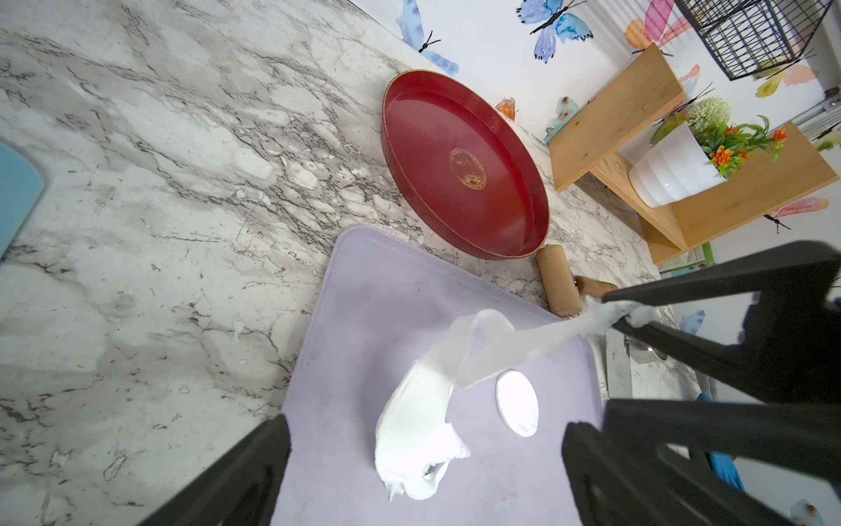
The off-center distance of the round red tray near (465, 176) from the gripper centerline is 62 millimetres to the right.
Along where the gripper points, the separation between its tips and the round red tray is 385 millimetres.
